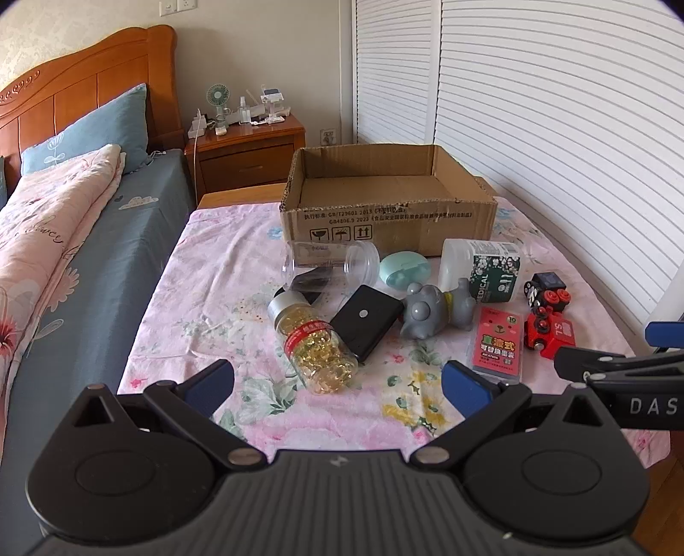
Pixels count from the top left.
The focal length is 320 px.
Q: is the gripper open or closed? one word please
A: open
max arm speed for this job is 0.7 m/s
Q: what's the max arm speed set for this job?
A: 0.7 m/s
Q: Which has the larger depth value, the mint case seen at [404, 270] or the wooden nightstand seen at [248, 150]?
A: the wooden nightstand
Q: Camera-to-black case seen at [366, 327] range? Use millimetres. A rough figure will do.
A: around 283 millimeters
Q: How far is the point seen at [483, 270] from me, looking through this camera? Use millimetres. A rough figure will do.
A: around 290 millimeters
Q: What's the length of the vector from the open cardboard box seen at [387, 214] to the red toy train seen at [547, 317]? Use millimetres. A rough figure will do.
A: around 203 millimeters
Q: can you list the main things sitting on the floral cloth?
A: cardboard box, jars, black box, mint case, grey toy, red pack, toy train
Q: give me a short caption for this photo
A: robot gripper facing a cluttered table in a bedroom
